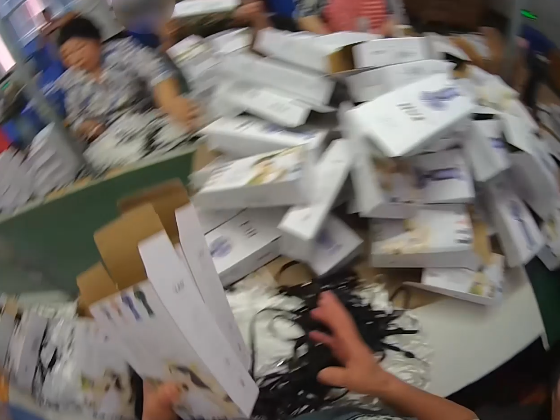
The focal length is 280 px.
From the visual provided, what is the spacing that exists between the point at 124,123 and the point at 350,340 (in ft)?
3.453

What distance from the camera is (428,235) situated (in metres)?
0.433

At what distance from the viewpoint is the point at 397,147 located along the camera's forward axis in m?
0.334

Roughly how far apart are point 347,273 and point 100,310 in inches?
16.51

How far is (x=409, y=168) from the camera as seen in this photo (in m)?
0.450

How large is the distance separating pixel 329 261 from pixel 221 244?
8.41 inches

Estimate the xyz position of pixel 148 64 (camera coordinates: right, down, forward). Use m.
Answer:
(-0.482, -0.545, 0.844)

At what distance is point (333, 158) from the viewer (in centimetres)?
51.2

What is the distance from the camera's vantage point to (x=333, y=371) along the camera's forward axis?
0.889 feet

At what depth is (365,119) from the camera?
1.186 feet

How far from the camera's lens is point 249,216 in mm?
575

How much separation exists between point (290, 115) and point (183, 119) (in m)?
0.459

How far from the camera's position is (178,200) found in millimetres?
281

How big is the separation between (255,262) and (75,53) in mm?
1048

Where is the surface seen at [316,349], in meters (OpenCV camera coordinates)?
(0.060, 0.220, 0.396)

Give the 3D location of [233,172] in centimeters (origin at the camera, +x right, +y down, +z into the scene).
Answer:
(-8.4, -6.8, 49.3)

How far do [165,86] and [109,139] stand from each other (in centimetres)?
34.8

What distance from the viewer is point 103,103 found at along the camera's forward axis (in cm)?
97.5
